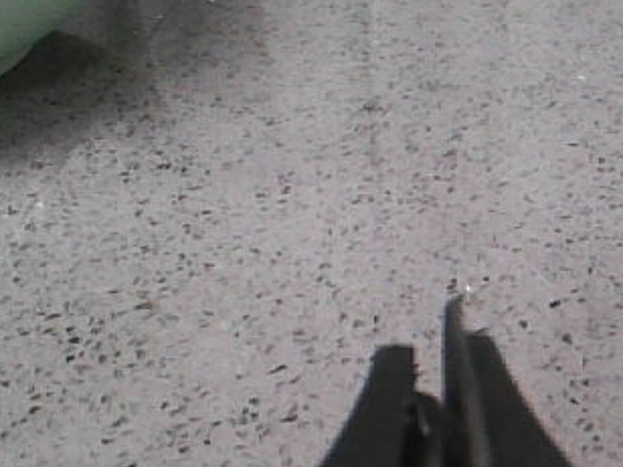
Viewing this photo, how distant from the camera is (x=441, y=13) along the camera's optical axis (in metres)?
0.349

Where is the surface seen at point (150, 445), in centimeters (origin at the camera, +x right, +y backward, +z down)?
(-3.0, -20.2, 4.1)

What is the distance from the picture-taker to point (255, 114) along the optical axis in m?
0.301

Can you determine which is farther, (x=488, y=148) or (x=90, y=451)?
(x=488, y=148)

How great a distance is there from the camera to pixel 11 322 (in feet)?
0.773

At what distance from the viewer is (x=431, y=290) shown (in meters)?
0.228

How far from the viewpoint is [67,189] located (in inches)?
10.91

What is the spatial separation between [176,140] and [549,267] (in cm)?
11.8

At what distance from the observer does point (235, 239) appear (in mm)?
252

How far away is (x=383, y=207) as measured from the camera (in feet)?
0.841

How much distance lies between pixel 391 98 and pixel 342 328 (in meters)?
0.104

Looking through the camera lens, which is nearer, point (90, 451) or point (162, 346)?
point (90, 451)

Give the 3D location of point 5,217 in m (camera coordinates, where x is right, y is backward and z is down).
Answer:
(-0.078, -0.269, -0.005)

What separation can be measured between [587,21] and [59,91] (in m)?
0.177

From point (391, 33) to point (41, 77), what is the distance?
11.6 centimetres

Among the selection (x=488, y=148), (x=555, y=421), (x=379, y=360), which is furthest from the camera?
(x=488, y=148)

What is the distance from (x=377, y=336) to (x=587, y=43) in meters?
0.153

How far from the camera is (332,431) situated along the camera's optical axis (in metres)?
0.199

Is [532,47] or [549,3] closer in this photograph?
[532,47]

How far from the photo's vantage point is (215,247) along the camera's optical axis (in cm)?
25.0

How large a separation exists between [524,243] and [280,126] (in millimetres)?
89

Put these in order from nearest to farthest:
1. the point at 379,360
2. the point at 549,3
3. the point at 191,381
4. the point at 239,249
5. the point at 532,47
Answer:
the point at 379,360 → the point at 191,381 → the point at 239,249 → the point at 532,47 → the point at 549,3

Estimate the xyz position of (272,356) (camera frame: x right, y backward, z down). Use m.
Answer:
(-0.008, -0.217, 0.026)
